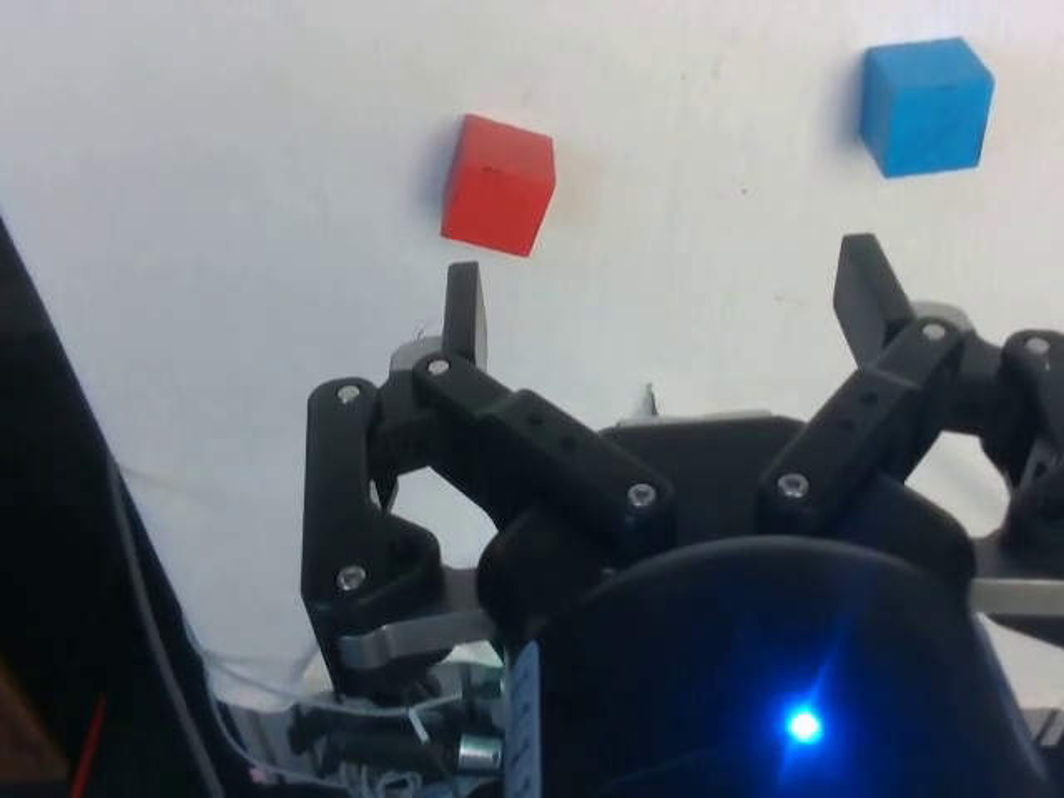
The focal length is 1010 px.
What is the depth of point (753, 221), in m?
0.599
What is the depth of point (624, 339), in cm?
65.7
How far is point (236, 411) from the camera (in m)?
0.689
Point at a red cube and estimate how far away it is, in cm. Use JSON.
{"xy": [497, 185], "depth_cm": 52.0}
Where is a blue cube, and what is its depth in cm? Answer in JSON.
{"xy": [926, 107], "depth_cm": 50.0}
